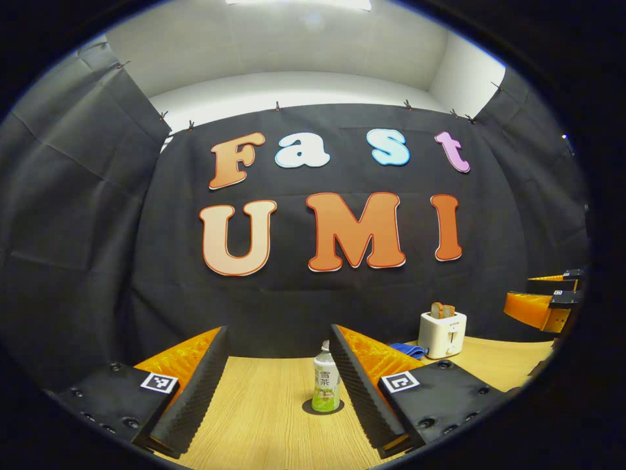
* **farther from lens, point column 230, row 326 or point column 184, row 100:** point column 184, row 100
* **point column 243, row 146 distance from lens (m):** 0.90
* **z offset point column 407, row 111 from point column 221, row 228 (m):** 0.20
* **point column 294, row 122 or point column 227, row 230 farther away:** point column 294, row 122
